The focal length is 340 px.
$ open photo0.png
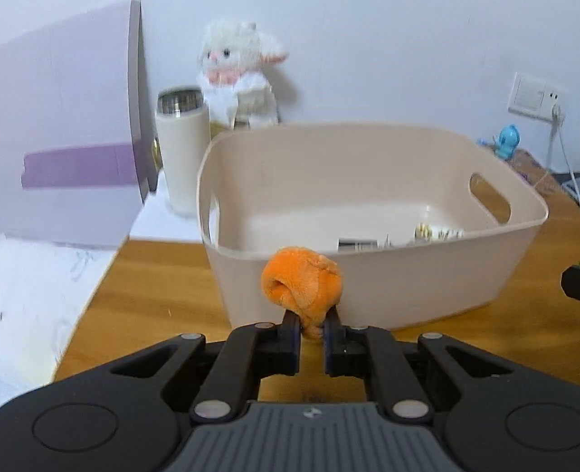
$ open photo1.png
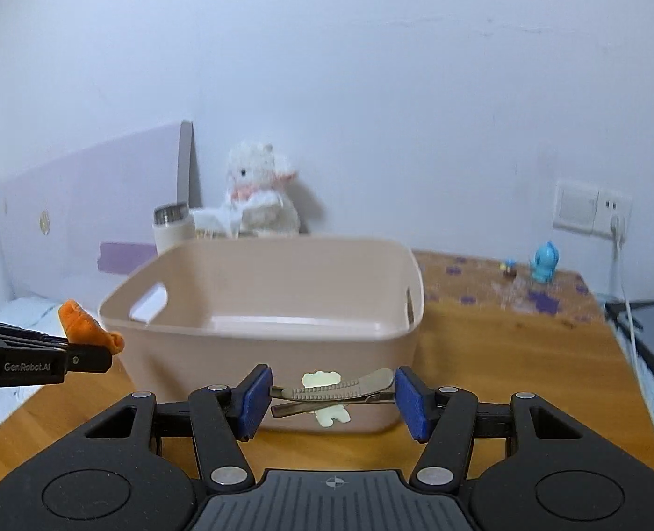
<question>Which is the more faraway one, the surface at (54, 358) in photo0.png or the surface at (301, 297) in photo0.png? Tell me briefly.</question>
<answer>The surface at (54, 358) in photo0.png is deeper.</answer>
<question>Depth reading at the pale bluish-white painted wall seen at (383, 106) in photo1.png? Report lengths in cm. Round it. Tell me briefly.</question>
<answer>60 cm from the camera.</answer>
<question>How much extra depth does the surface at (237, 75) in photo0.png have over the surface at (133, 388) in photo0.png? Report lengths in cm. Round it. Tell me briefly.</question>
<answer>44 cm, approximately.</answer>
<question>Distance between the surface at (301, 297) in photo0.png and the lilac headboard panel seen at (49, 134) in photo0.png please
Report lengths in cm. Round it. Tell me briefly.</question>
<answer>approx 77 cm</answer>
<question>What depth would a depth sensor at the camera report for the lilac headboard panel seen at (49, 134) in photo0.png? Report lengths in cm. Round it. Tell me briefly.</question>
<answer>59 cm.</answer>
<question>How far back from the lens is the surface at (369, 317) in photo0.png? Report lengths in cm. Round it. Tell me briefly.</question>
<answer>That's 25 cm.</answer>
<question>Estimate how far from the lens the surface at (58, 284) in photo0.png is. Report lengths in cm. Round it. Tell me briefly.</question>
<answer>I'd say 65 cm.</answer>
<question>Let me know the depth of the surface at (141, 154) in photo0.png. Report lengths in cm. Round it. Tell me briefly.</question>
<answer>Roughly 65 cm from the viewpoint.</answer>
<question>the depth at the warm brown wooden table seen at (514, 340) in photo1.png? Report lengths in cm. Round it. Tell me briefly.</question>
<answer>40 cm or so.</answer>
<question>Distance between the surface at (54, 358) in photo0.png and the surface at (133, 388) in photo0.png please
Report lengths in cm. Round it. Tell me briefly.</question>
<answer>They're about 68 cm apart.</answer>
